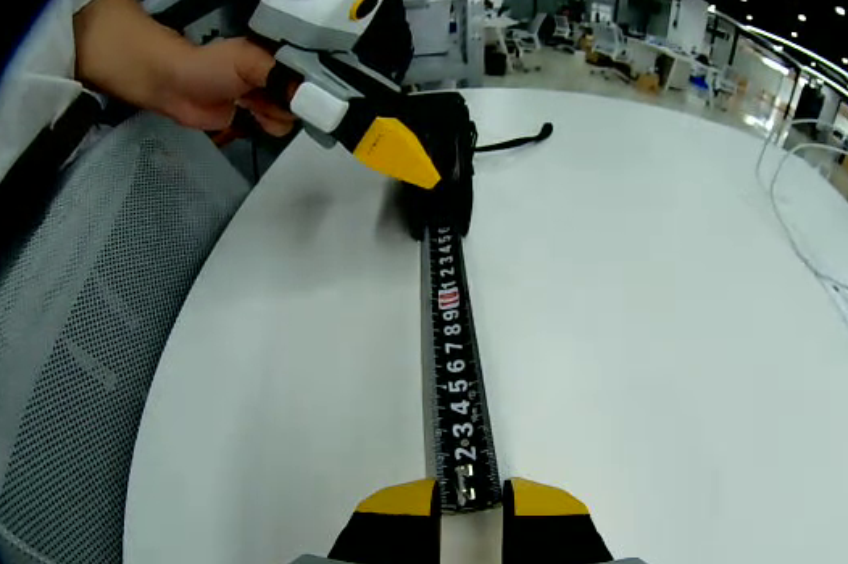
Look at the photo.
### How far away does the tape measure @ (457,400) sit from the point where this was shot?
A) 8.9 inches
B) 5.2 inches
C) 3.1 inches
B) 5.2 inches

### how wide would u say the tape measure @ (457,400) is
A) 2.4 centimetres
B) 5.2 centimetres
A) 2.4 centimetres

